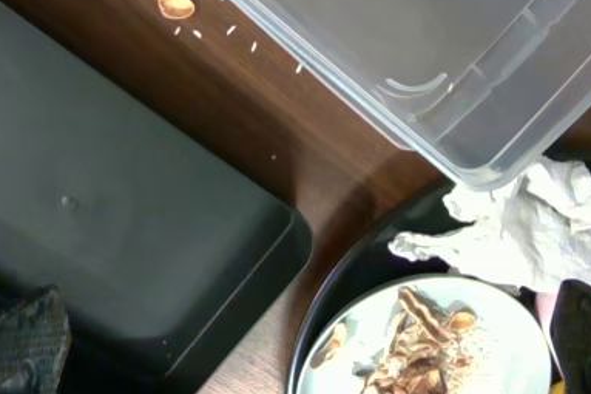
Q1. In image coordinates, must the white tissue move up or down to reach the plate at column 514, row 342?
A1. Down

Q2. In this photo, which way must the plate at column 514, row 342 travel vertically to reach the shallow black rectangular tray at column 13, row 184: up or down?
A2. Up

Q3. If the camera stays put, does the plate at column 514, row 342 need to go right or left to end up horizontally centred?
A3. Left

Q4. The shallow black rectangular tray at column 13, row 184 is fixed in place; which horizontal direction should the white tissue be shifted to reach it?
A4. Left

